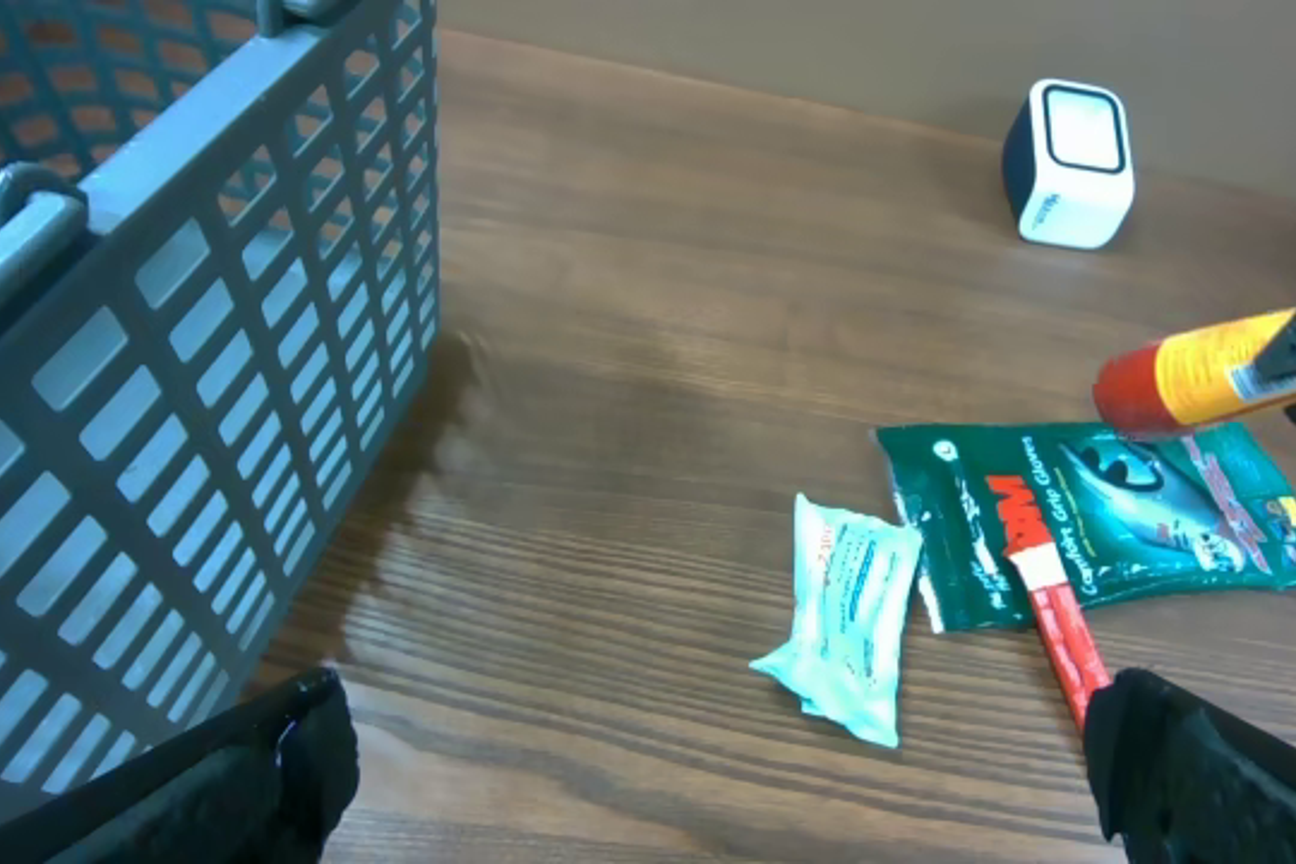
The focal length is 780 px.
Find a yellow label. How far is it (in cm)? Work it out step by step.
Position in the image: (1213, 387)
Edge pixels: (1218, 324), (1240, 410)
Apparent span = √((1240 - 1218)² + (410 - 324)²) = 89 px
True span ≈ 4.8 cm
Depth = focal length · true span / apparent span = 780 · 4.8 / 89 = 42.1 cm
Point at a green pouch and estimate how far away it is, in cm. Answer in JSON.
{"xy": [1174, 517], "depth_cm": 50.3}
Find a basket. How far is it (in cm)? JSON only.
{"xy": [198, 135], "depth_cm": 18.7}
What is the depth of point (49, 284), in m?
0.157
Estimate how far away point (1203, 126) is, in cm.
73.6
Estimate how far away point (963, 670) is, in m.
0.432
